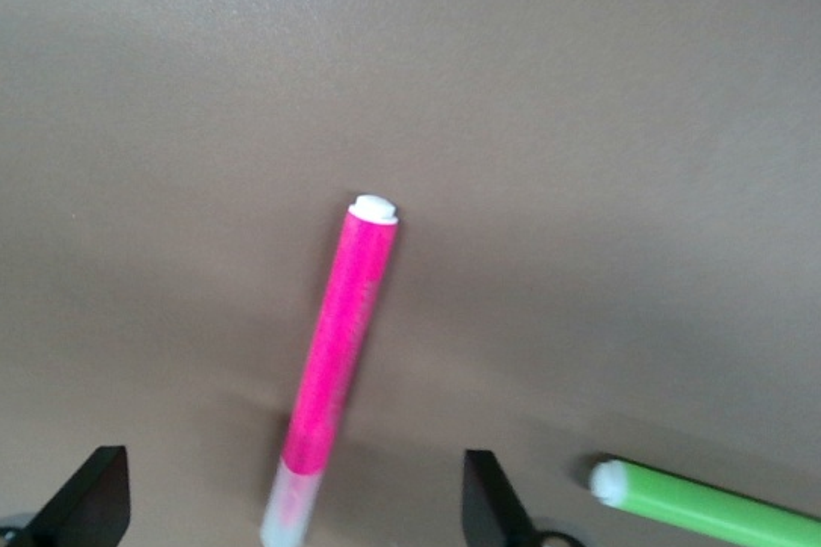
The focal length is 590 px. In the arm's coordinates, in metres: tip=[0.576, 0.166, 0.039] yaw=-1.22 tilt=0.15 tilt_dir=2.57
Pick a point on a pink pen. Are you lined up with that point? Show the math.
Pink pen: at (369, 228)
Where the gripper would land: (319, 411)
Error right in the image ≈ 0.017 m
Error up in the image ≈ 0.062 m
Image right, in the arm's axes = (cos(yaw), sin(yaw)) = (cos(-1.22), sin(-1.22)) = (0.344, -0.939)
Image up, in the arm's axes = (-sin(yaw), cos(yaw)) = (0.939, 0.344)
Move = error right × image right + error up × image up = 0.017 × (0.344, -0.939) + 0.062 × (0.939, 0.344) = (0.064, 0.005) m
New position = tip + move = (0.576, 0.166) + (0.064, 0.005) = (0.640, 0.171) m
Length of the move = √(0.064² + 0.005²) = 0.064 m
Lined up (within 0.02 m)? 0.064 ≥ 0.02, so no
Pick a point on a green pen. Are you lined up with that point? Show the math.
Green pen: at (628, 485)
Where the gripper would land: (319, 411)
Error right in the image ≈ 0.102 m
Error up in the image ≈ -0.024 m
Image right, in the arm's axes = (cos(yaw), sin(yaw)) = (cos(-1.22), sin(-1.22)) = (0.344, -0.939)
Image up, in the arm's axes = (-sin(yaw), cos(yaw)) = (0.939, 0.344)
Move = error right × image right + error up × image up = 0.102 × (0.344, -0.939) + (-0.024) × (0.939, 0.344) = (0.013, -0.104) m
New position = tip + move = (0.576, 0.166) + (0.013, -0.104) = (0.589, 0.062) m
Length of the move = √(0.013² + (-0.104)²) = 0.105 m
Lined up (within 0.02 m)? 0.105 ≥ 0.02, so no
